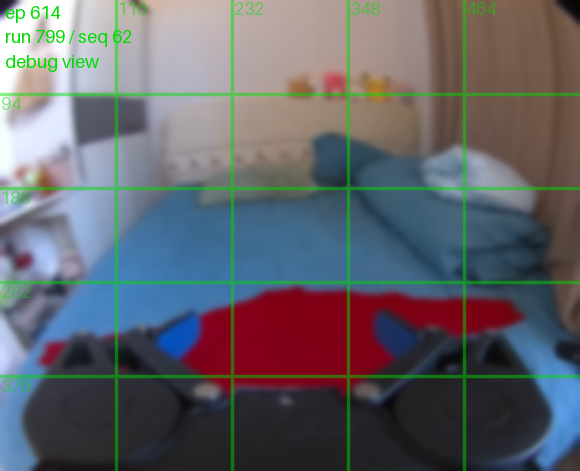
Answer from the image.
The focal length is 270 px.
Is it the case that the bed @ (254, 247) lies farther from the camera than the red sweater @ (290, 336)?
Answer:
yes
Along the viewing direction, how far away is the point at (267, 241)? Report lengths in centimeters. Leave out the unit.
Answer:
99.5
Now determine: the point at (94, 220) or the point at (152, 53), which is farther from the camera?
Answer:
point at (152, 53)
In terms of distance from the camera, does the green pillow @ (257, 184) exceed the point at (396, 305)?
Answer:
yes
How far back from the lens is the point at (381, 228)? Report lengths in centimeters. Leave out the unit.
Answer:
102.7
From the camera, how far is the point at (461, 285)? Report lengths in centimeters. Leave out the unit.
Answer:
65.1
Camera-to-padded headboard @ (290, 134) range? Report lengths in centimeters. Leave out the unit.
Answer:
160.0
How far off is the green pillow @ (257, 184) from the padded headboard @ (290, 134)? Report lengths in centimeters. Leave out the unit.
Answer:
46.1
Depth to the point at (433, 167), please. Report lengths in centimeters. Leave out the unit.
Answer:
84.4
